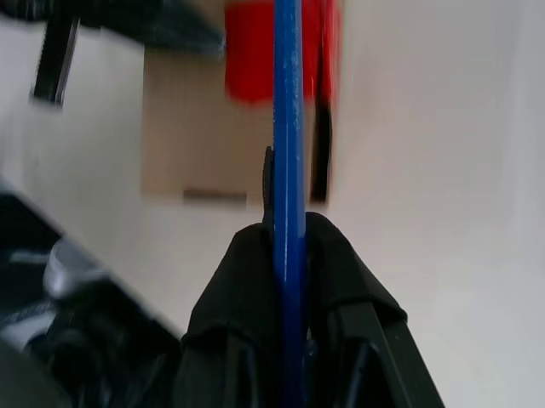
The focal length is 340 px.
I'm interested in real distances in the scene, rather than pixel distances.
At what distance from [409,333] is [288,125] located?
49 mm

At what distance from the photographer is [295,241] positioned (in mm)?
71

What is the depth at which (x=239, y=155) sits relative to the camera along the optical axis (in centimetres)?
14.3

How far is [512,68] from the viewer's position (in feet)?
0.579

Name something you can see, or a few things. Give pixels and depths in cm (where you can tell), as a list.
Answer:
- red tape (251,51)
- blue cutter (287,127): 7.7 cm

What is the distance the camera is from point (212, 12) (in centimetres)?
13.9

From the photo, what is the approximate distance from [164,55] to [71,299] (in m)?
0.331

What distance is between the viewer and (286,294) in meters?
0.067

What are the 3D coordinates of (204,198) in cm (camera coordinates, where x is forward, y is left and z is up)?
(14.8, 2.7, 0.2)

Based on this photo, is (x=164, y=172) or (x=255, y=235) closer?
(x=255, y=235)

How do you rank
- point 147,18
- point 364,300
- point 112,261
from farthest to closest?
point 112,261, point 147,18, point 364,300

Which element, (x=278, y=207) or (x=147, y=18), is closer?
(x=278, y=207)

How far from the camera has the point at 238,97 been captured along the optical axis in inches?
5.56

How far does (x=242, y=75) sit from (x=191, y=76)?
2.3cm

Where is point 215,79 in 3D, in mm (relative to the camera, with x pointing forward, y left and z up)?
(143, 22, 52)

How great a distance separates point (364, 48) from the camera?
19.5 centimetres

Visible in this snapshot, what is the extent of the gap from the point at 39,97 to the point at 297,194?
0.485ft

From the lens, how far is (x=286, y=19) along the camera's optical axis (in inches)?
3.30
